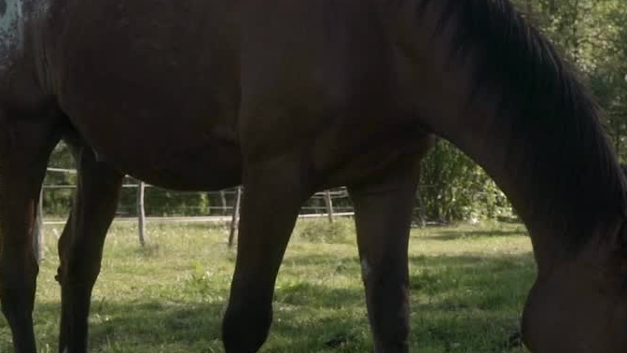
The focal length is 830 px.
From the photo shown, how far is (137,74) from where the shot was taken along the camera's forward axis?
11.7ft

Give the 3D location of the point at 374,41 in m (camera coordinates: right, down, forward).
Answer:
(0.23, -0.49, 3.07)

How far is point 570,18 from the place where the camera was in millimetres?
28406

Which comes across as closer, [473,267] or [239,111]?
[239,111]

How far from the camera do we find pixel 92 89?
374cm

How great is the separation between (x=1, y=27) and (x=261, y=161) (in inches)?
75.0

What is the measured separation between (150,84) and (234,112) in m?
0.44

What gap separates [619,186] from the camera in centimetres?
265

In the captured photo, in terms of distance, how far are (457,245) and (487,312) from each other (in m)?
10.3

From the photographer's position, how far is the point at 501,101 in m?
2.81

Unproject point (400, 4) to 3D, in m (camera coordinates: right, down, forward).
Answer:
(0.32, -0.62, 3.04)

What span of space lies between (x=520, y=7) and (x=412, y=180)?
818mm

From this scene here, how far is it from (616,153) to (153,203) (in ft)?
97.7

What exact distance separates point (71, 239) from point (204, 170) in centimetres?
136

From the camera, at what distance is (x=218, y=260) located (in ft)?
41.0

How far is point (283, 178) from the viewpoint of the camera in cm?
301

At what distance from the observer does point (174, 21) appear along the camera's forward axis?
3.48 meters

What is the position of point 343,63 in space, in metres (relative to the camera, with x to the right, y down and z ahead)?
(0.11, -0.40, 3.00)

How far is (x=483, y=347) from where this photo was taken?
17.6 feet

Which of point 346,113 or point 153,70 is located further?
point 153,70

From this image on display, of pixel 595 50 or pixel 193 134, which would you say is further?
pixel 595 50

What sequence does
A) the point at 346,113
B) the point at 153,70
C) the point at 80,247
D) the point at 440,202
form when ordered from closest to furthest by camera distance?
the point at 346,113 < the point at 153,70 < the point at 80,247 < the point at 440,202

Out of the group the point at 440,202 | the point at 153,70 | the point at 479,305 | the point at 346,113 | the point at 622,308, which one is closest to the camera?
the point at 622,308
